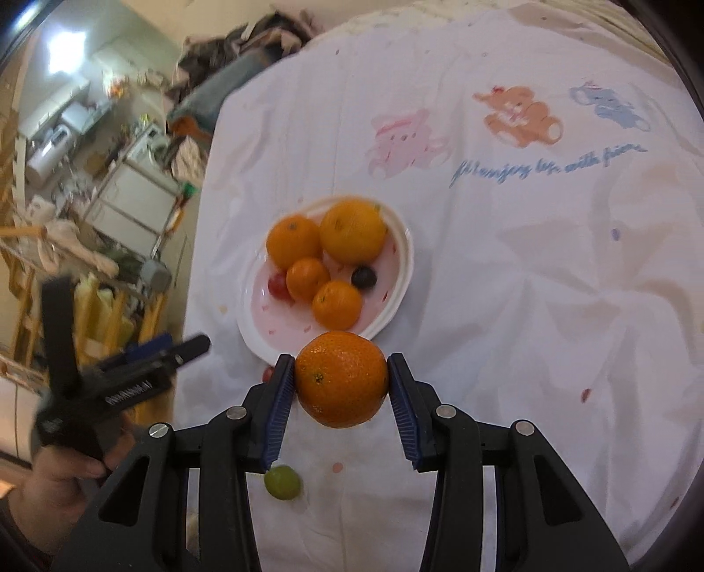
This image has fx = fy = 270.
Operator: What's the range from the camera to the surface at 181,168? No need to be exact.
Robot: About 72 centimetres.
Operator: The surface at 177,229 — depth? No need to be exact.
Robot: It's about 203 centimetres away.
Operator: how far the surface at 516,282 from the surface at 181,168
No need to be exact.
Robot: 95 centimetres
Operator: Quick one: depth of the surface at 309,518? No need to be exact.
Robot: That's 16 centimetres.
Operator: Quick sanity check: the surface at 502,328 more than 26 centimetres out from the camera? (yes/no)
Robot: No.
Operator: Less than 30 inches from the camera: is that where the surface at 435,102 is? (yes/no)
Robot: Yes.
